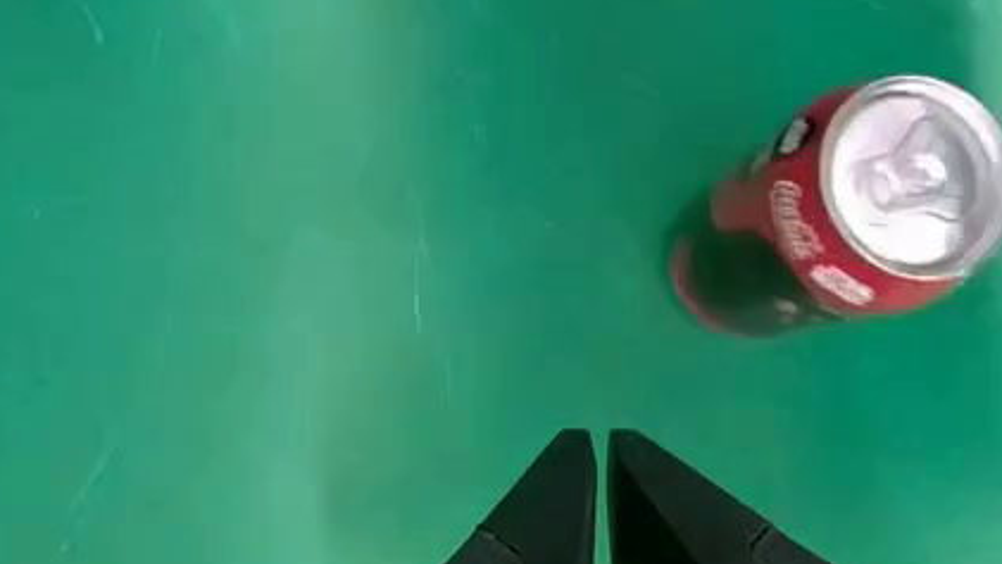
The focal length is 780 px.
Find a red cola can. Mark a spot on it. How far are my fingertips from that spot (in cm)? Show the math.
Where the fingertips would meet: pixel (615, 465), depth ≈ 10.9 cm
Red cola can: pixel (860, 220), depth ≈ 20.0 cm
Ahead = object depth − fingertip depth = 20.0 − 10.9 = 9.1 cm
Right of the fingertips ≈ 7.2 cm
Down from the fingertips ≈ -4.8 cm
Distance = √(ahead² + right² + down²) = √(9.1² + 7.2² + (-4.8)²) = 12.6 cm
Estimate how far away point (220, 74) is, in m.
0.299
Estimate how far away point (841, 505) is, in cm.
31.9
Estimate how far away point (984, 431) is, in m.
0.330
